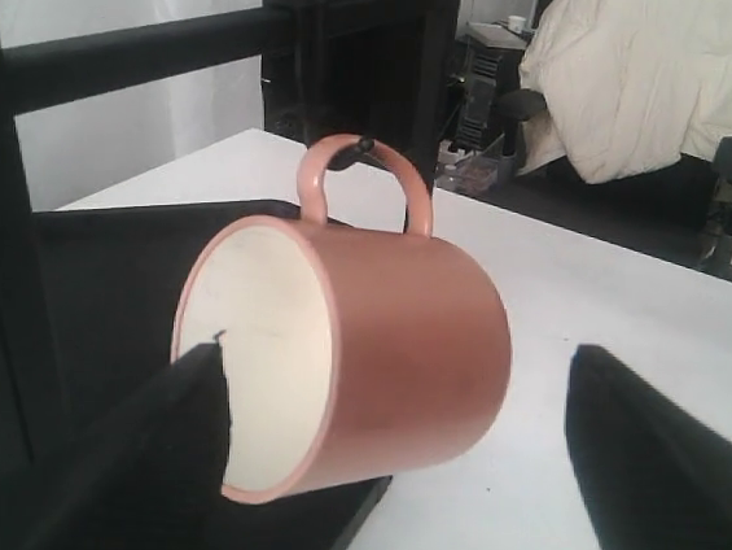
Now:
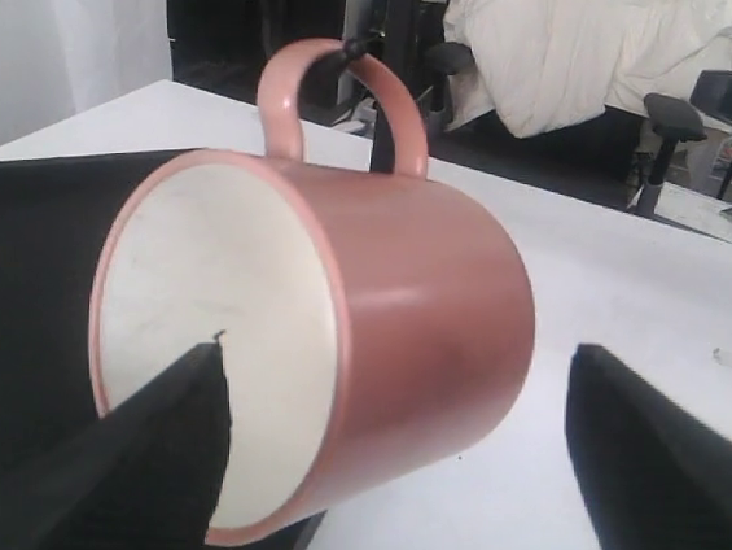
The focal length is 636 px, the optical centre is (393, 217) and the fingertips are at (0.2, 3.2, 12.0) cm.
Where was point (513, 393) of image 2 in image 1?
[491, 416]
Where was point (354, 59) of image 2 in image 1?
[366, 150]
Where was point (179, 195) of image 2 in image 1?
[239, 247]
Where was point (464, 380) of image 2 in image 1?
[440, 399]
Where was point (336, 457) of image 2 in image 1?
[330, 445]
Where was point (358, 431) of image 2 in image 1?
[348, 428]
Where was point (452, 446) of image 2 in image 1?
[438, 455]
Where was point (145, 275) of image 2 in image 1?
[213, 305]
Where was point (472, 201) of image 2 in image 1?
[465, 256]
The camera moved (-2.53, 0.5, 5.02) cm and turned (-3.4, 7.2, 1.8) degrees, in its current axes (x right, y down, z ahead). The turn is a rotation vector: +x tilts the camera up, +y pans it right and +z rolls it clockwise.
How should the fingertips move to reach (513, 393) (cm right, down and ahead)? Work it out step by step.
In image 1: (491, 416)
Lens distortion: small
Corrected for the turn = (491, 416) rotated by (3.4, -7.2, -1.8) degrees = (415, 371)
Parallax in x = 415 - 513 = -98 px
Pixels from centre = 415 - 393 = 22 px
Depth = (focal length * move right - pixels from centre * move ahead) / parallax = (636 * (-2.53) - 22 * 5.02) / (-98) = (-1609.08 - 110.44) / (-98) = -1719.52 / (-98) = 17.5 cm
Right of the camera = (x - centre x) * depth / focal length = (513 - 393) * 17.5 / 636 = 3.3 cm
Down from the camera = (y - centre y) * depth / focal length = (393 - 217) * 17.5 / 636 = 4.8 cm
From the fingertips = (right, down, depth) - fingertips = (3.3, 4.8, 17.5) - (0.2, 3.2, 12.0) = (3.1, 1.6, 5.5) cm
Between the fingers? no
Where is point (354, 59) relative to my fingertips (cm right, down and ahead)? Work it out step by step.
In image 1: (366, 150)
Lens distortion: small
Corrected for the turn = (366, 150) rotated by (3.4, -7.2, -1.8) degrees = (282, 113)
Parallax in x = 282 - 354 = -72 px
Pixels from centre = 282 - 393 = -111 px
Depth = (focal length * move right - pixels from centre * move ahead) / parallax = (636 * (-2.53) - (-111) * 5.02) / (-72) = (-1609.08 - (-557.22)) / (-72) = -1051.86 / (-72) = 14.6 cm
Right of the camera = (x - centre x) * depth / focal length = (354 - 393) * 14.6 / 636 = -0.9 cm
Down from the camera = (y - centre y) * depth / focal length = (59 - 217) * 14.6 / 636 = -3.6 cm
From the fingertips = (right, down, depth) - fingertips = (-0.9, -3.6, 14.6) - (0.2, 3.2, 12.0) = (-1.1, -6.8, 2.6) cm
Between the fingers? no
